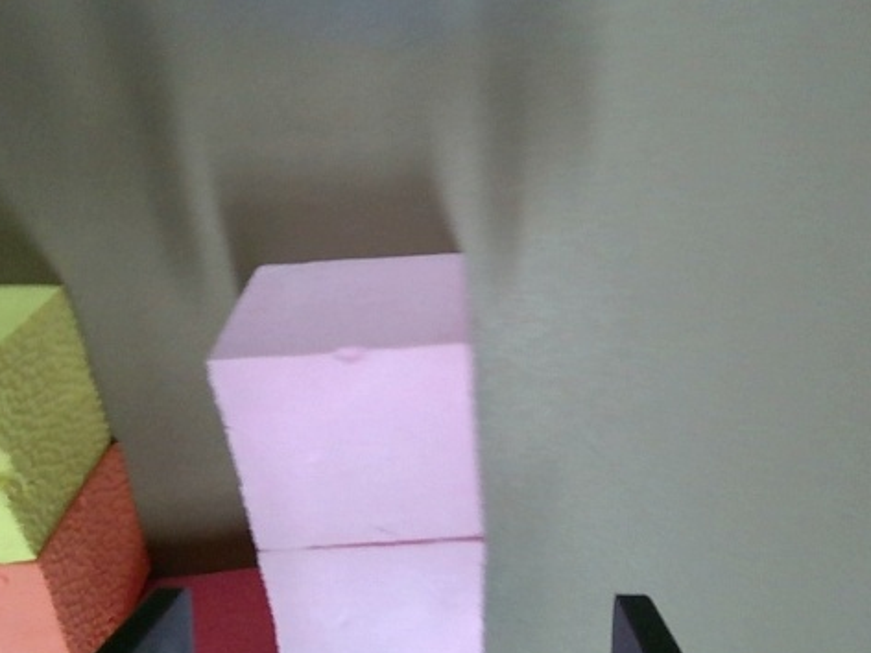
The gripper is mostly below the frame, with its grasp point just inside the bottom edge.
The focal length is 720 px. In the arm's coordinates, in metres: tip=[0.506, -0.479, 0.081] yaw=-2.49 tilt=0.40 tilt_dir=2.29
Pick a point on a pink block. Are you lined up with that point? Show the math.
Pink block: pixel (366, 615)
Going straight down, the gripper lands at: (405, 555)
Gap right in the image ≈ -0.013 m
Gap up in the image ≈ -0.022 m
Image right, in the arm's axes = (cos(yaw), sin(yaw)) = (cos(-2.49), sin(-2.49)) = (-0.795, -0.606)
Image up, in the arm's axes = (-sin(yaw), cos(yaw)) = (0.606, -0.795)
Move = gap right · image right + gap up · image up = -0.013 · (-0.795, -0.606) + (-0.022) · (0.606, -0.795) = (-0.003, 0.025) m
Target = tip + move = (0.506, -0.479) + (-0.003, 0.025) = (0.503, -0.454) m
Distance to move = √((-0.003)² + 0.025²) = 0.025 m
Lined up (within 0.02 m)? 0.025 ≥ 0.02, so no
